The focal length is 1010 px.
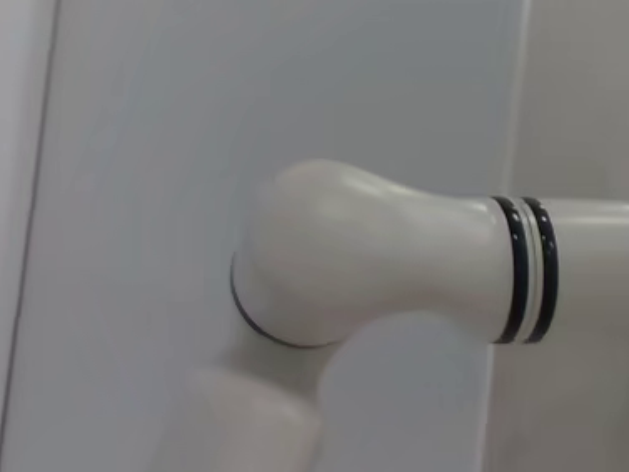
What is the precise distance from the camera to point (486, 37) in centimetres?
79.2

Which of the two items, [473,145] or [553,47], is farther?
[553,47]

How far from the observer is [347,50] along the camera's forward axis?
31.60 inches

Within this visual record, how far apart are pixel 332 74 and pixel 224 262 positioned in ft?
0.571

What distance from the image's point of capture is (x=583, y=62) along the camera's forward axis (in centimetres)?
184.8

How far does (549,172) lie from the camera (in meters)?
1.867

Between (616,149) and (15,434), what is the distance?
1328 millimetres

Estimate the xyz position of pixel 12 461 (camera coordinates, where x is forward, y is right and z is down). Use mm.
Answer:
(842, -240, 179)

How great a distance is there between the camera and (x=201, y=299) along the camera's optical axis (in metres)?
0.821

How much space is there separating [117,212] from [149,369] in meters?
0.128

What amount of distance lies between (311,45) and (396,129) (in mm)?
95

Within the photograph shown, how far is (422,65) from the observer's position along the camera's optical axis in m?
0.797

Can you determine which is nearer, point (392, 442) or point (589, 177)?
point (392, 442)

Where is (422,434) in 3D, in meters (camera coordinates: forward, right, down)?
(0.808, 0.086, 0.157)

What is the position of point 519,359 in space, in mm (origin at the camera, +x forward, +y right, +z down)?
(1829, 370, 223)

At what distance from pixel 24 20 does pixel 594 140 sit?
130.4 centimetres

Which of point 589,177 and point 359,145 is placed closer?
point 359,145

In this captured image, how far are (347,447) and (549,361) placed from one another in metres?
1.087

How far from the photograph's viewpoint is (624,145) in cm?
185.3

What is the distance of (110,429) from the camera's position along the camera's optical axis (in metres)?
0.833

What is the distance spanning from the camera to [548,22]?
184.9 cm
